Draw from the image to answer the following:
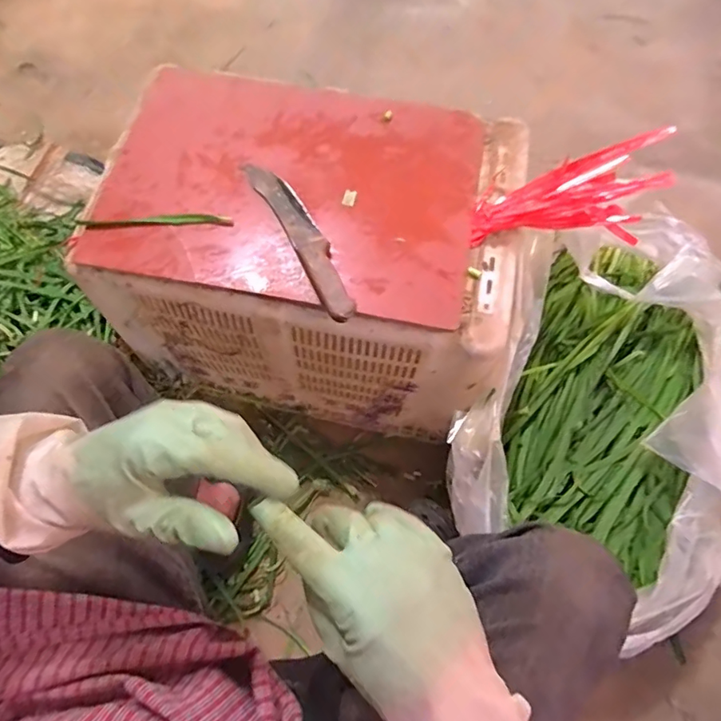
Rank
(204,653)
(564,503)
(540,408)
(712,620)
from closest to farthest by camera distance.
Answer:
(204,653) < (564,503) < (540,408) < (712,620)

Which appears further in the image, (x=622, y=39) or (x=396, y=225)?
(x=622, y=39)

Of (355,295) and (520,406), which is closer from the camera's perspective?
(355,295)

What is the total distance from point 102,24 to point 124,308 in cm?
100.6

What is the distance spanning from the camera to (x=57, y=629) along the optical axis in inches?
16.25

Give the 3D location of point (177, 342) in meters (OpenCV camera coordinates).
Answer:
(-0.287, -0.029, 0.772)

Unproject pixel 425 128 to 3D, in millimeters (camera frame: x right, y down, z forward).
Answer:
(93, -336, 725)

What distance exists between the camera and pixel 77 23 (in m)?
1.27

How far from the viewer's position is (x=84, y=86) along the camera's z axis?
4.014 feet

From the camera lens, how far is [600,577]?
404 millimetres

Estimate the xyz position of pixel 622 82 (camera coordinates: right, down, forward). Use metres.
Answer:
(0.671, -0.715, 1.305)

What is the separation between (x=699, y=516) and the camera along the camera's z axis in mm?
645

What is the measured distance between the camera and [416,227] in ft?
2.16

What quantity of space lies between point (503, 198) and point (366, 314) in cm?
25.3

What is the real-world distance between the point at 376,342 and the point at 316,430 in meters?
0.36

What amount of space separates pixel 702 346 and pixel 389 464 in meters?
0.52

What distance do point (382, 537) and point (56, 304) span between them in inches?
34.46

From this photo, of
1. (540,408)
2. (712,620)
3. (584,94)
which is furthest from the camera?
(584,94)

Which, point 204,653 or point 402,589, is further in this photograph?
point 204,653

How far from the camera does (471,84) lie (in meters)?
1.21

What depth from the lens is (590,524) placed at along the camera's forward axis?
0.68 metres

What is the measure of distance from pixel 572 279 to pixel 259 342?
0.53m

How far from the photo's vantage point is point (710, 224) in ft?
3.75
